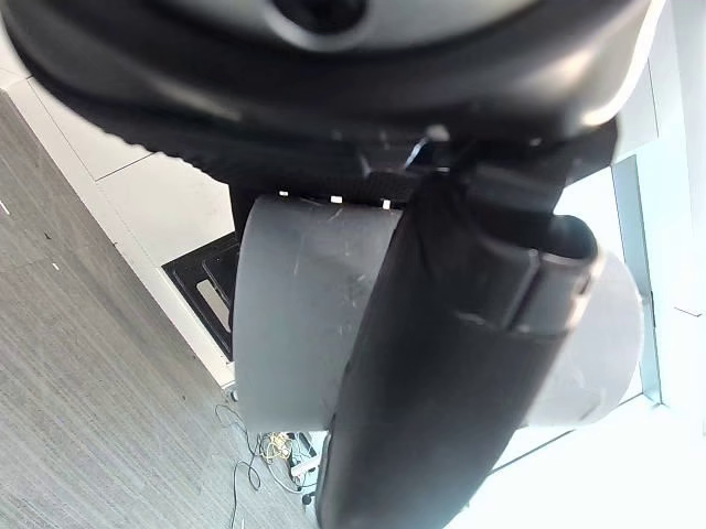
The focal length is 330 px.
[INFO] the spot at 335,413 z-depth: 3in
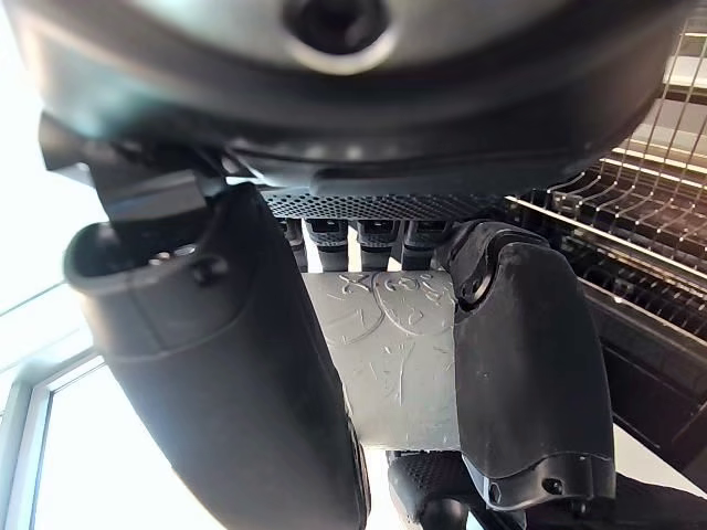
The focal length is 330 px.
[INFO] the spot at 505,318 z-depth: 4in
